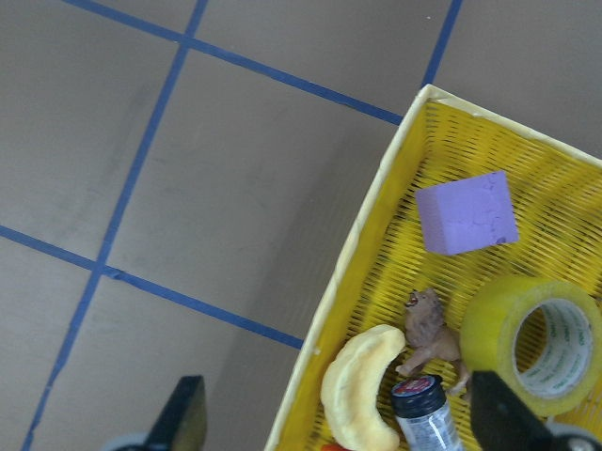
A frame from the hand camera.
the purple block @ (x=467, y=215) width estimate:
7.7 centimetres
